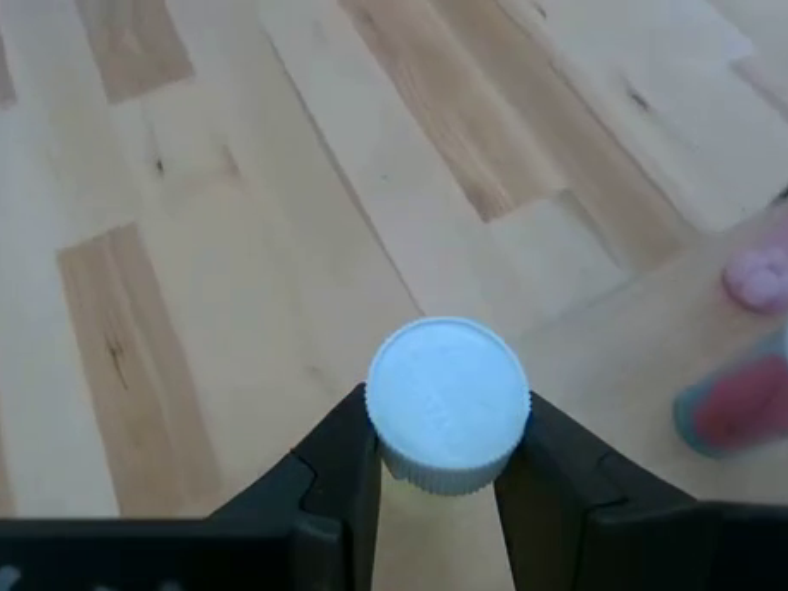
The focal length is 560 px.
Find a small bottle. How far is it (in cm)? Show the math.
Location: (445, 408)
Opposite edges: (448, 316), (448, 495)
Apparent size = 495 - 316 = 179 px
Actual size: about 2.8 cm
Distance from the camera = focal length * actual size / apparent size = 560 * 2.8 / 179 = 8.8 cm
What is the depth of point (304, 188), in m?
0.256
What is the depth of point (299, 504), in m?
0.062
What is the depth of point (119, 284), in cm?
23.8
